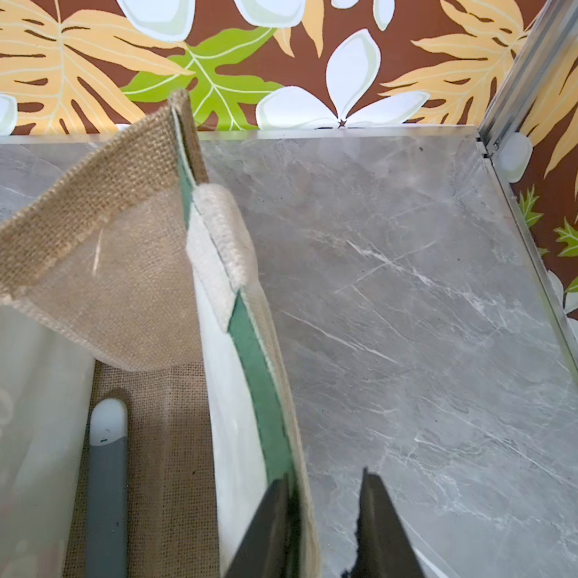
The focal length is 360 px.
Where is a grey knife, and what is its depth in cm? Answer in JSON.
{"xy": [108, 503], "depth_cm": 26.3}
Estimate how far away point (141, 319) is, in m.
0.205
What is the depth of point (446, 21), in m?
0.401
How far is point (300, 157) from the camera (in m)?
0.450
